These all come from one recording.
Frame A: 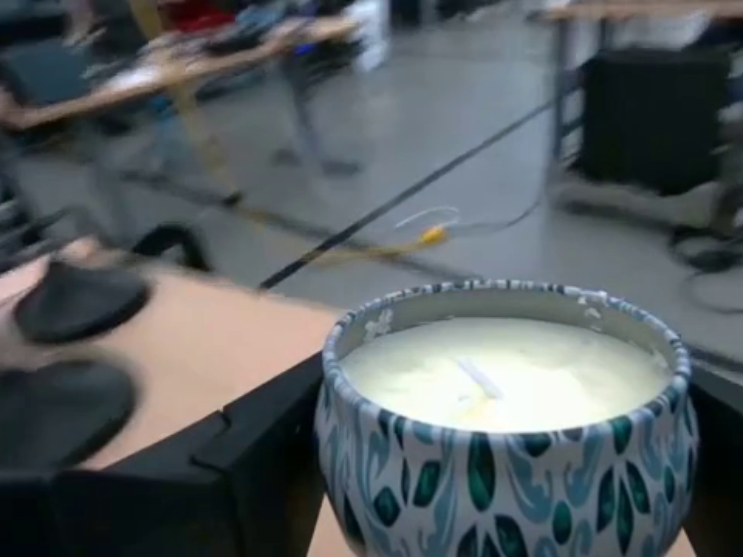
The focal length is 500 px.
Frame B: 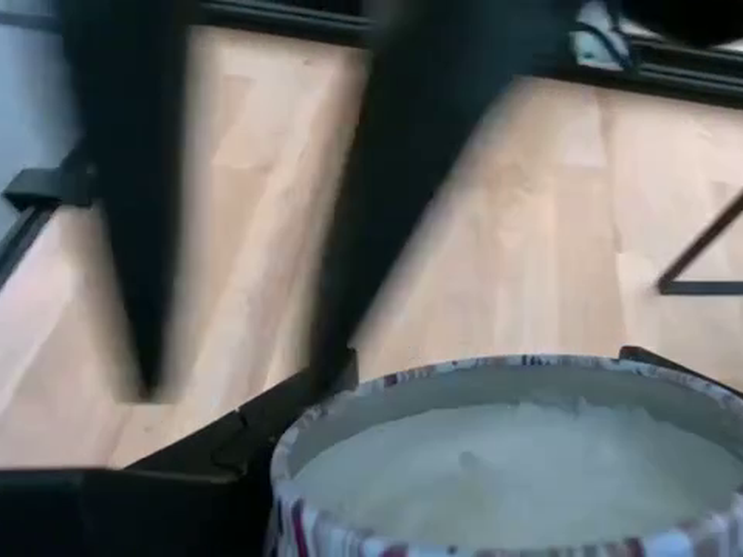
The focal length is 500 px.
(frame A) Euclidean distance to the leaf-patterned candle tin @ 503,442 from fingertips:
0.045 m.
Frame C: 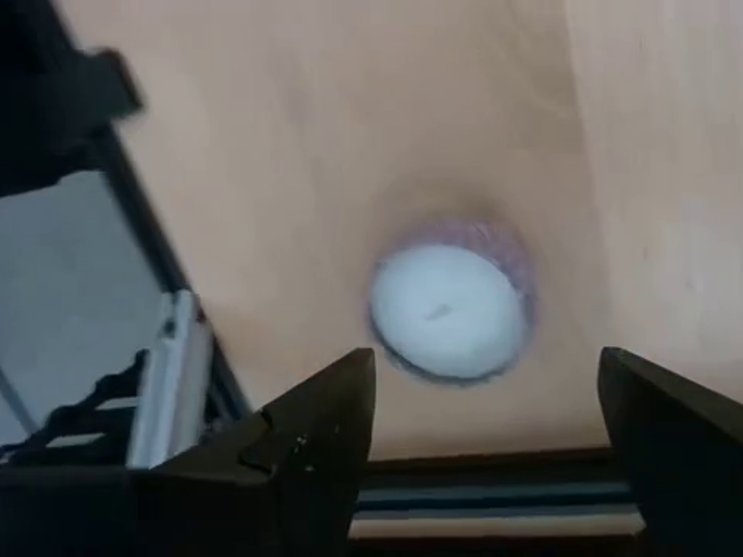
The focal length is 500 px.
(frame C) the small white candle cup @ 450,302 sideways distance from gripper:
0.006 m to the left.
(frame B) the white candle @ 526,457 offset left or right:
0.004 m to the right.
